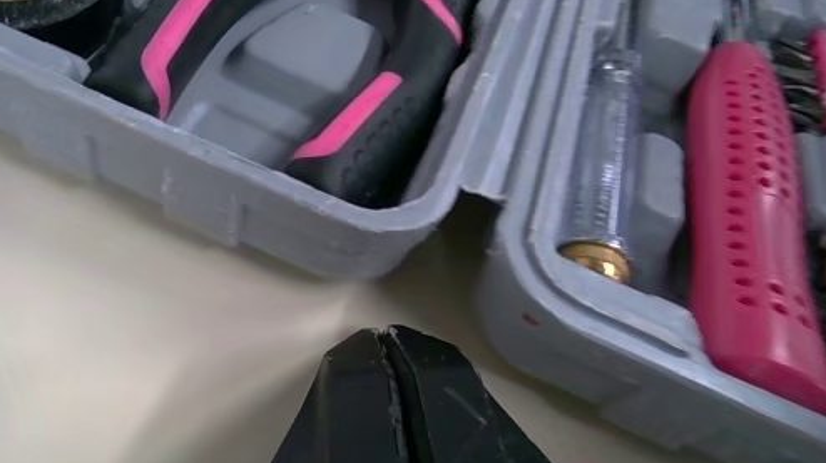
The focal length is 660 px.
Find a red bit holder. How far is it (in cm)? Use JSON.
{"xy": [753, 308], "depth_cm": 9.6}
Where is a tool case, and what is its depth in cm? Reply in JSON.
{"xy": [612, 343], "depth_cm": 8.5}
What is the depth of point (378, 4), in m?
0.139
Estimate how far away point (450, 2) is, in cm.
12.6
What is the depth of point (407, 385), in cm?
7.8
